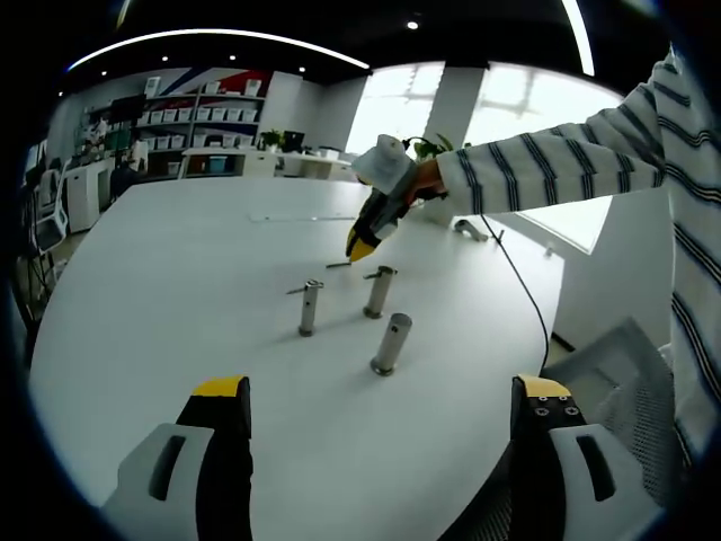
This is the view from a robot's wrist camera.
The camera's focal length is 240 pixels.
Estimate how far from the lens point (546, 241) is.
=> 1.94 meters
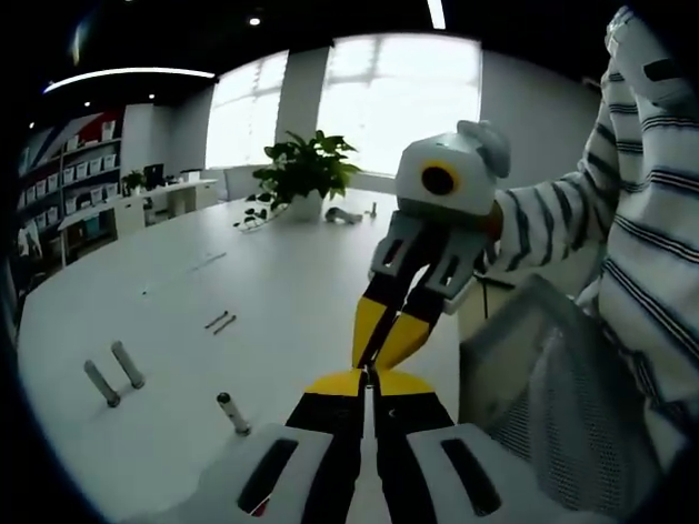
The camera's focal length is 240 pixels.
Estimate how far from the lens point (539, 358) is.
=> 0.20 meters
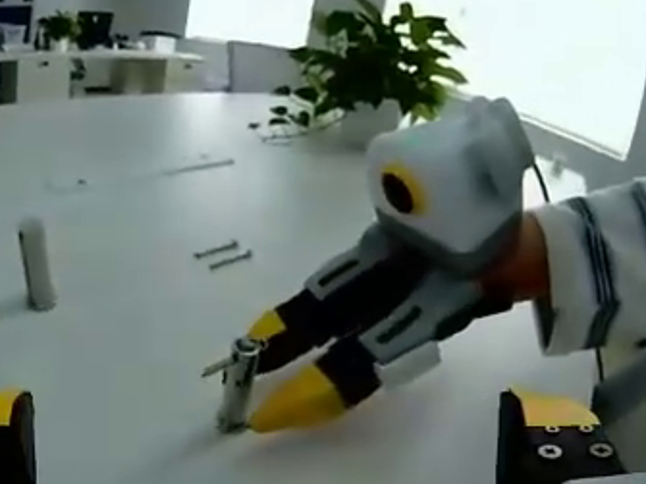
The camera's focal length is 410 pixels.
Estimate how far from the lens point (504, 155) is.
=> 0.17 meters
